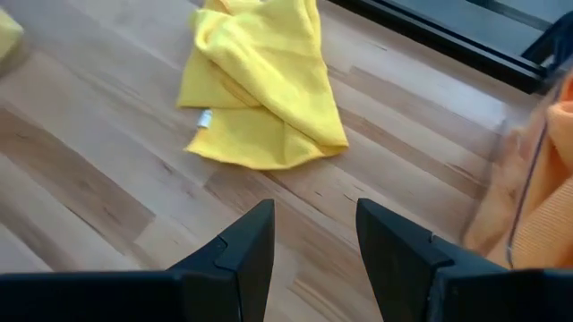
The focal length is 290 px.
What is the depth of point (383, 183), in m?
0.28
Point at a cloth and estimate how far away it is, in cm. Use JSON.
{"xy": [542, 242], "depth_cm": 18.3}
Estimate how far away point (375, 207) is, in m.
0.10
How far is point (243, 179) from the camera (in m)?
0.28
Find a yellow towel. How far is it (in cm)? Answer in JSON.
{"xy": [255, 77], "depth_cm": 28.3}
